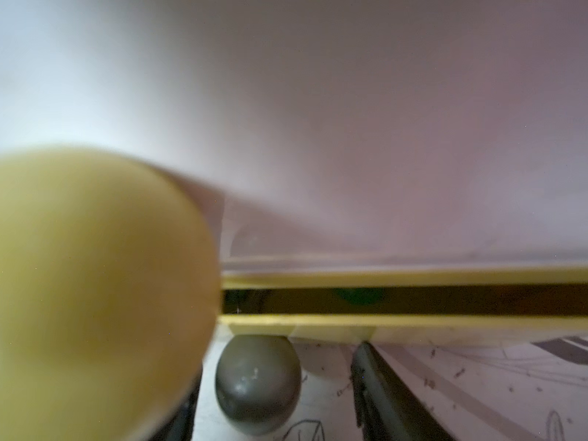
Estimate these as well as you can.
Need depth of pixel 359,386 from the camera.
8.6 centimeters.
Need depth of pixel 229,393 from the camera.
8.4 centimeters.
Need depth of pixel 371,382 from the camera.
7.9 centimeters.
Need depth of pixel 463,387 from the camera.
10.3 centimeters.
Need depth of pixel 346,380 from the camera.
10.7 centimeters.
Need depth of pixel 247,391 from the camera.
8.3 centimeters.
